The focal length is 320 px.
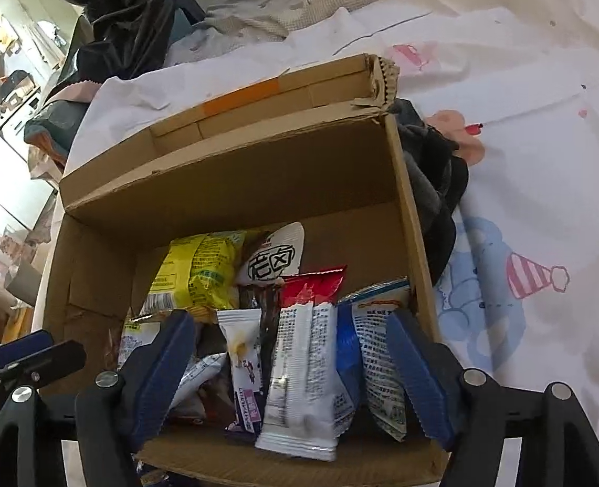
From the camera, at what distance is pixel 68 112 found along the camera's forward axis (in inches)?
17.31

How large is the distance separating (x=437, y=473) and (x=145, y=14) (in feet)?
2.799

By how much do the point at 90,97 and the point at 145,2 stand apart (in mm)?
296

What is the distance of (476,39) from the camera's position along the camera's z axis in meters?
0.351

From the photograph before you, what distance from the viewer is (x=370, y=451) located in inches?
5.55

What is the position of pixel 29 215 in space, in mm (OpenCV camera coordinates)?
(-2145, -199, 1909)

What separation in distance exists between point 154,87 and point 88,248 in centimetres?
42.6

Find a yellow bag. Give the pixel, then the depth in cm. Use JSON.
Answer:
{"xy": [196, 272], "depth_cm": 21.4}

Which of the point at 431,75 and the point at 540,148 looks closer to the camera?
the point at 540,148

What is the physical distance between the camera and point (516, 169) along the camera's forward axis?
230mm

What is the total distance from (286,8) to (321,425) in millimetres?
908

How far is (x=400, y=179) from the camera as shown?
14.8 centimetres

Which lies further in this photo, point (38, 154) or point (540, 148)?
point (38, 154)

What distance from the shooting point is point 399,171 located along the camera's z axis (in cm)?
14.9

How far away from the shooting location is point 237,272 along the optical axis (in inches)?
9.05

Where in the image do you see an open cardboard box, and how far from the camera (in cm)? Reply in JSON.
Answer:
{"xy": [251, 175], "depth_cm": 20.8}

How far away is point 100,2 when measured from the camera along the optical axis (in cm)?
60.0

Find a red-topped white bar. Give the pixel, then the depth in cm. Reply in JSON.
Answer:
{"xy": [304, 353], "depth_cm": 15.6}

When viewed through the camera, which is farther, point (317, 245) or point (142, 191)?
point (317, 245)

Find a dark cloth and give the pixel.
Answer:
(435, 190)

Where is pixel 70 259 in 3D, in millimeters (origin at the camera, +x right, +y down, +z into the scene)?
(-201, 16, 233)
